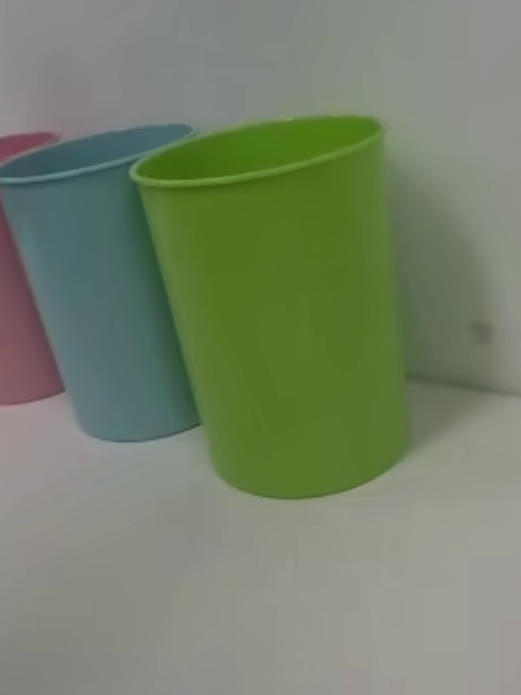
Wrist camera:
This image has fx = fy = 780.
Input: Depth of the spot at (454, 640) from the viewer? (in centimetres) Just the number.
Output: 39.9
Input: Depth of the lime green bin located at (283, 308) from the viewer? (in centimetres) Just the number.
Output: 46.8
Input: Depth of the spot at (180, 48) from the viewer? (in centimetres) Just the number.
Output: 62.7
Input: Depth of the spot at (101, 299) from the viewer? (in centimetres) Just the number.
Output: 57.8
Input: Depth of the spot at (255, 32) from the viewer? (in centimetres) Just the number.
Output: 58.2
Input: Depth of the spot at (158, 652) from the viewer? (in centimetres) Just the number.
Output: 42.4
Input: Tell me if the spot at (48, 24) is nearer to the camera than 100 centimetres. (Y/N)
Output: Y
